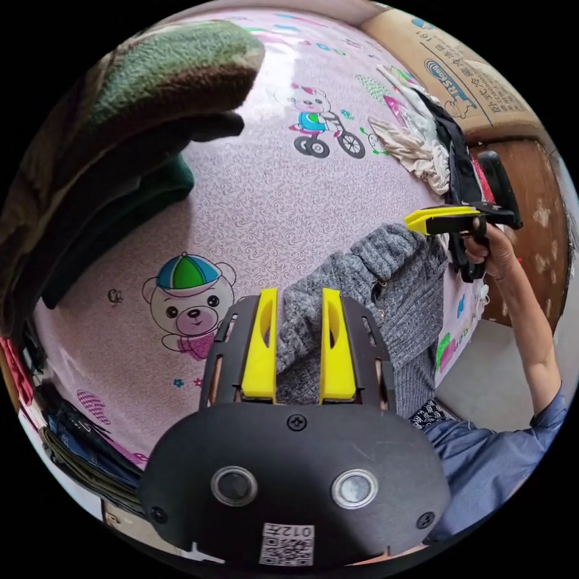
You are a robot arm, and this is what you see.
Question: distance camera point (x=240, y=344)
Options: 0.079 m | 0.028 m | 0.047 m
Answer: 0.079 m

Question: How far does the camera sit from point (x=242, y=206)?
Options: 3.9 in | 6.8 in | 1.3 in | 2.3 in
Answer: 6.8 in

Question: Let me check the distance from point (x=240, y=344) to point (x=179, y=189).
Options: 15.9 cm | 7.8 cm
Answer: 15.9 cm

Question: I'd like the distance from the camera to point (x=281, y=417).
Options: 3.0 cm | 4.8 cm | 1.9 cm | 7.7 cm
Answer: 4.8 cm

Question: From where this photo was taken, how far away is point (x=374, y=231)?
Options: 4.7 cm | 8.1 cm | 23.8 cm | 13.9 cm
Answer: 23.8 cm

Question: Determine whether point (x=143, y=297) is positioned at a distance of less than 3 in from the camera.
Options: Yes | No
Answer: No

